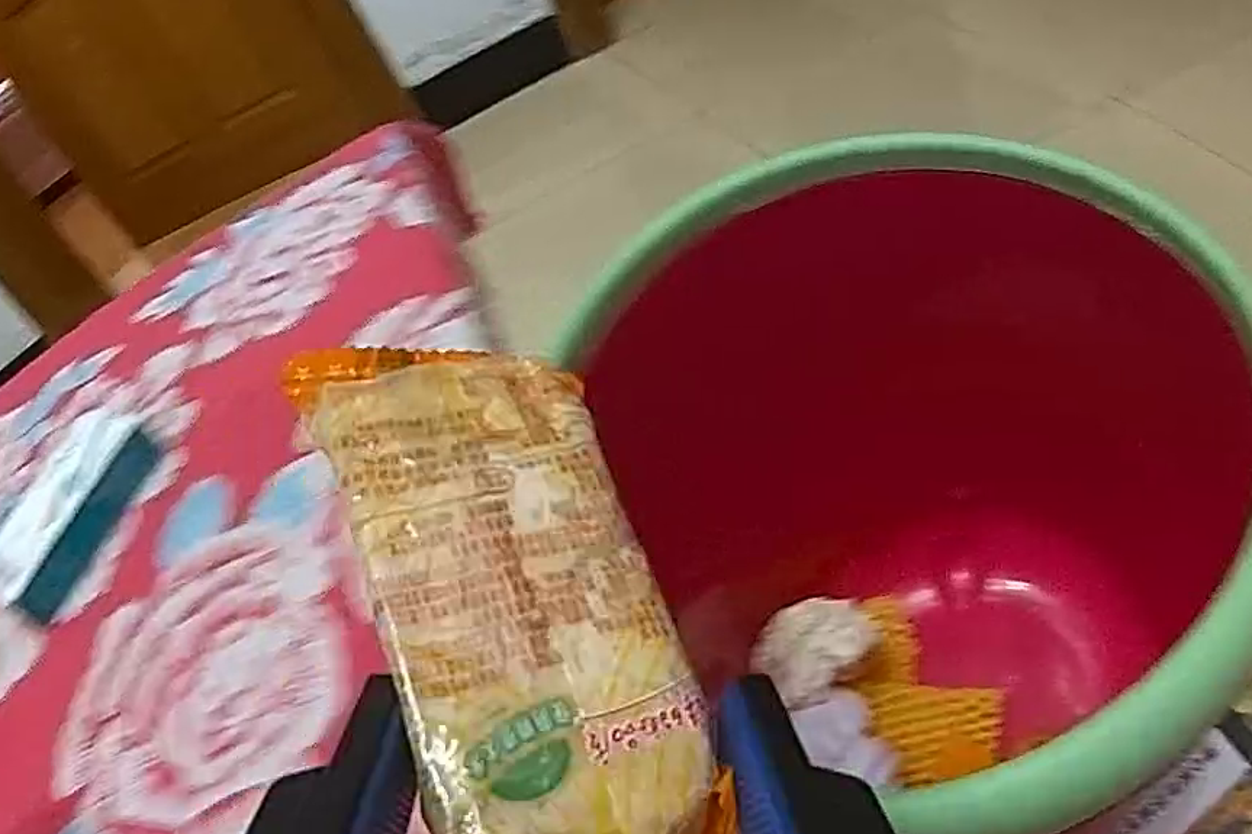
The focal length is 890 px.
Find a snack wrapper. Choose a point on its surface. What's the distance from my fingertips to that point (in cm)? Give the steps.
Where the fingertips would meet: pixel (572, 719), depth ~ 12.9 cm
Snack wrapper: pixel (573, 798), depth ~ 10.2 cm
Ahead = object depth - fingertip depth = 10.2 - 12.9 = -2.7 cm
Right of the fingertips ~ 0.0 cm
Down from the fingertips ~ 0.3 cm
Straight-line distance = sqrt(ahead**2 + right**2 + down**2) = sqrt((-2.7)**2 + 0.0**2 + 0.3**2) = 2.7 cm
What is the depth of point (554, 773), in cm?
10.3
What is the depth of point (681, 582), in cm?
38.3
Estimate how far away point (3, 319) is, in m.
1.699
